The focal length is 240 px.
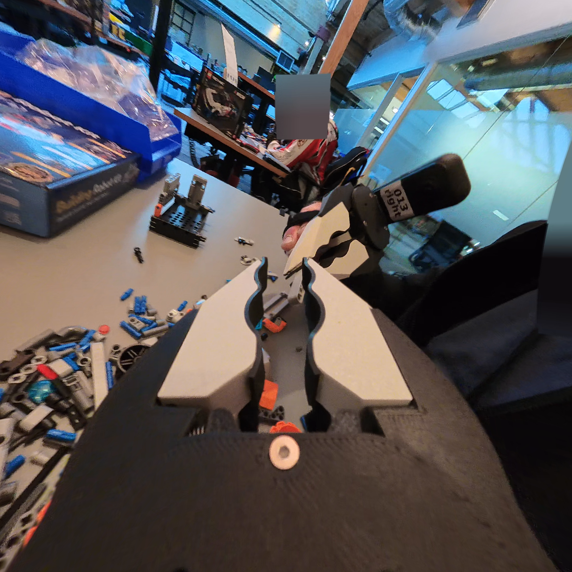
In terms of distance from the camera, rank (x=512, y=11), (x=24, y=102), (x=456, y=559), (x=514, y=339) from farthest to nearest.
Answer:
(x=512, y=11)
(x=24, y=102)
(x=514, y=339)
(x=456, y=559)

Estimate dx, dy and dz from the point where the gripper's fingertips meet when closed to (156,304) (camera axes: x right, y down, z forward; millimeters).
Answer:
(-146, 36, 119)

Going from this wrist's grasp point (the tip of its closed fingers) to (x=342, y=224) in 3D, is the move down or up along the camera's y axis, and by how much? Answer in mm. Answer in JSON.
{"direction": "up", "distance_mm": 44}

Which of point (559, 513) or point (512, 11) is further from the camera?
point (512, 11)

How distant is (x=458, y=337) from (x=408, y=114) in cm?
439.1

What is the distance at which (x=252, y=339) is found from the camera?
0.263ft

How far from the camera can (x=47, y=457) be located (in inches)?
5.70

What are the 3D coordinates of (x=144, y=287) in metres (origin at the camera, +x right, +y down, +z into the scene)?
(-0.165, 0.001, 0.280)

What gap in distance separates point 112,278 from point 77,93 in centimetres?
32.0

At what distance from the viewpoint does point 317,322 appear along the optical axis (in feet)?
0.32

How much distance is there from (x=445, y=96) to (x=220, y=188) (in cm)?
375.3

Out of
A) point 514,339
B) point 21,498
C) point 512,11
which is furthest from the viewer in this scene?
point 512,11

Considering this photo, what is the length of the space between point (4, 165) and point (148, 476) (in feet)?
1.12

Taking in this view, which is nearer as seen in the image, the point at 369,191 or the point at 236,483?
the point at 236,483

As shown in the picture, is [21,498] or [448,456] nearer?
[448,456]

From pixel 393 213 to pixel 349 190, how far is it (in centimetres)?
6.1

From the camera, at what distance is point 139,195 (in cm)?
42.2

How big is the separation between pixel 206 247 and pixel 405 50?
5.90 metres

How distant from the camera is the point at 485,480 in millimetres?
48

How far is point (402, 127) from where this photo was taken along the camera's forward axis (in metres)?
3.54

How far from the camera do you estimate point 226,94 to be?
1.50 m

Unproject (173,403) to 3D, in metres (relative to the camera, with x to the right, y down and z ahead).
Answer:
(-0.029, 0.031, 0.063)

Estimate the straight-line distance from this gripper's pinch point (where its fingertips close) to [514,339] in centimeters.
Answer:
28.7

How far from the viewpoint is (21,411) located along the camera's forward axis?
0.502 ft

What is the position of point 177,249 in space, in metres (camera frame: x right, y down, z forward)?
(-0.163, -0.055, 0.361)

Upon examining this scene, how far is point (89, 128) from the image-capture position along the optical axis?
1.283ft

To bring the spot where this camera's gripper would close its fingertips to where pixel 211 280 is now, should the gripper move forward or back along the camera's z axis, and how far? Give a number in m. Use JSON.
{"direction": "forward", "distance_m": 0.194}
